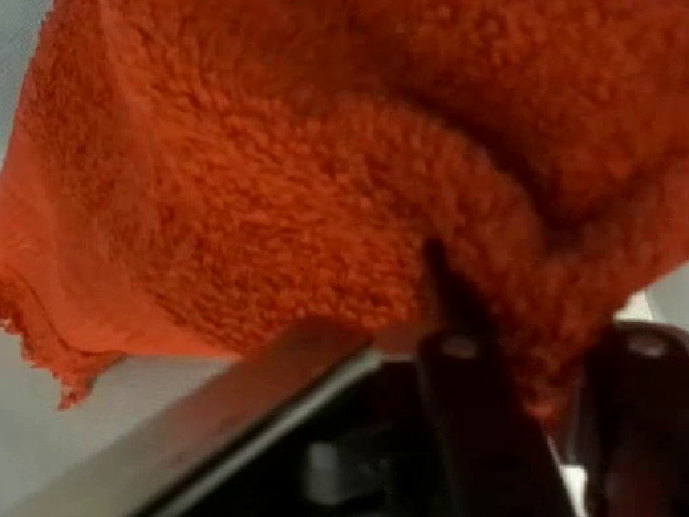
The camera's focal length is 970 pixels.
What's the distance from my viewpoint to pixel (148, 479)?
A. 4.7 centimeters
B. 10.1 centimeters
B. 10.1 centimeters
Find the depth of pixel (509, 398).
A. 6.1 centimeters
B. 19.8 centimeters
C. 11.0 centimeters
C. 11.0 centimeters
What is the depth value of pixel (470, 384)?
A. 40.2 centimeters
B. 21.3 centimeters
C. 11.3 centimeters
C. 11.3 centimeters
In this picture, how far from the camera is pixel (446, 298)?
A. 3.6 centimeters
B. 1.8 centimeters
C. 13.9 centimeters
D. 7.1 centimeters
C. 13.9 centimeters
